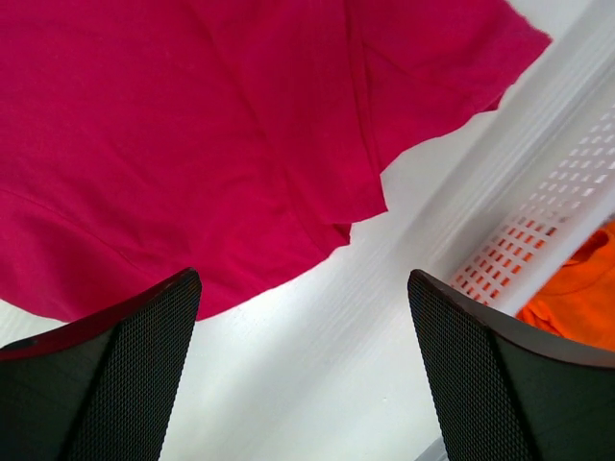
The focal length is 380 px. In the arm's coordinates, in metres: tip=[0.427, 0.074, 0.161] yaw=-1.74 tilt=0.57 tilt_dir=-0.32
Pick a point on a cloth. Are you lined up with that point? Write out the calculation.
Cloth: at (216, 138)
Where the gripper would land: (287, 196)
Offset right in the image ≈ -0.050 m
Offset up in the image ≈ 0.042 m
Image right, in the arm's axes = (cos(yaw), sin(yaw)) = (cos(-1.74), sin(-1.74)) = (-0.168, -0.986)
Image up, in the arm's axes = (-sin(yaw), cos(yaw)) = (0.986, -0.168)
Move = offset right · image right + offset up · image up = -0.050 · (-0.168, -0.986) + 0.042 · (0.986, -0.168) = (0.050, 0.042) m
Target = tip + move = (0.427, 0.074) + (0.050, 0.042) = (0.477, 0.116) m
Length of the move = √(0.050² + 0.042²) = 0.065 m
Lined up (within 0.02 m)? 0.065 ≥ 0.02, so no
